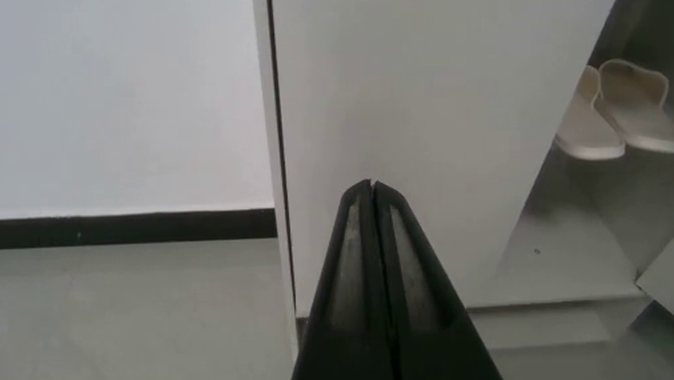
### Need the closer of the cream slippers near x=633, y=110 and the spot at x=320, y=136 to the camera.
The spot at x=320, y=136, I think.

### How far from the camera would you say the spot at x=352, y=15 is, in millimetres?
I'd estimate 296 mm.

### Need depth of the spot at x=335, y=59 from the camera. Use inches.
Around 12.4 in.

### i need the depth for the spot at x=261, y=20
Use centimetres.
Looks like 28.8 cm.

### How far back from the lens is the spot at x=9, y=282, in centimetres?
Somewhere near 76.8 cm.

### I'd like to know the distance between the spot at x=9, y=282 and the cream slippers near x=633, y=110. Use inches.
39.5 in or so.

